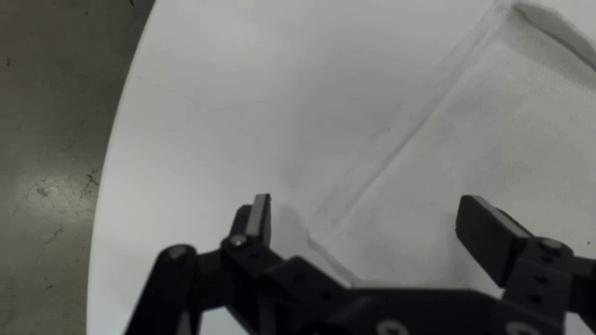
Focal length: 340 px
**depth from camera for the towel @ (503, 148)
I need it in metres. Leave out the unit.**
0.164

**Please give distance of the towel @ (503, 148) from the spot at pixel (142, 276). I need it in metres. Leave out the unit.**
0.202

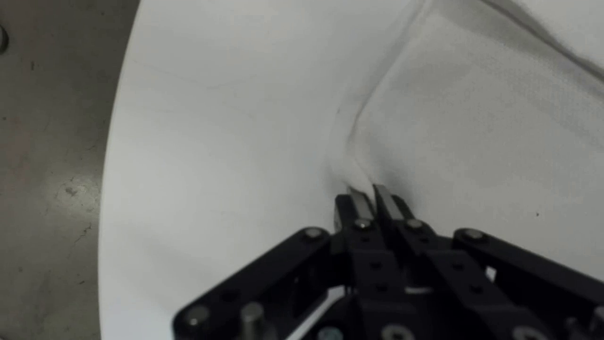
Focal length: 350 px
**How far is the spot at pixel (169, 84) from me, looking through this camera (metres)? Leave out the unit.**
0.191

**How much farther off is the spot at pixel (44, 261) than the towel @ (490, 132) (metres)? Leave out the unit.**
0.969

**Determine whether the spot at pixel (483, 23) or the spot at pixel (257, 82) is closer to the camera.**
spot at pixel (483, 23)

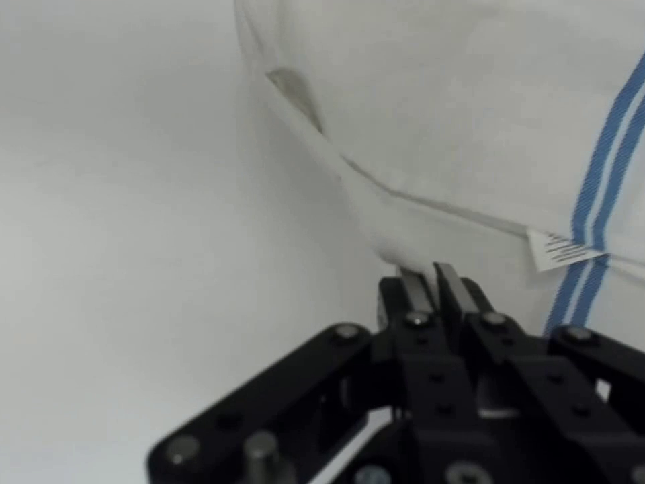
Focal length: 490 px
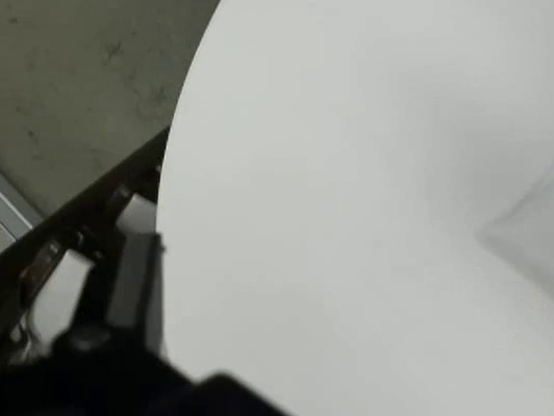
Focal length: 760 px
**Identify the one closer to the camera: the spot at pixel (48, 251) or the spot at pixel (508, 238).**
spot at pixel (508, 238)

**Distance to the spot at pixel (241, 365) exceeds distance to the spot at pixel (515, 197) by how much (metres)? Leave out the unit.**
0.153

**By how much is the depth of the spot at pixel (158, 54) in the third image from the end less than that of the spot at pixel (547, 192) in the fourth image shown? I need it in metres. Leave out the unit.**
0.293

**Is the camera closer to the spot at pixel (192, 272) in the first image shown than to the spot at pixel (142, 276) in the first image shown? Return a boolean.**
true

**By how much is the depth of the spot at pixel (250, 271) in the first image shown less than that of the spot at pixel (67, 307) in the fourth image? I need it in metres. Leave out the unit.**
0.830

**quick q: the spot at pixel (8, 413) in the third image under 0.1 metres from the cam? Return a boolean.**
false

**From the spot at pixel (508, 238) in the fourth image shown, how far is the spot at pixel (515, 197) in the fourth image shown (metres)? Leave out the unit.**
0.029

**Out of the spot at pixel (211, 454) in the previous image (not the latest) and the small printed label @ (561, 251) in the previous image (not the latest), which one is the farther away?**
small printed label @ (561, 251) in the previous image (not the latest)

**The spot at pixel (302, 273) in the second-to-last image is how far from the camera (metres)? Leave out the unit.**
0.305

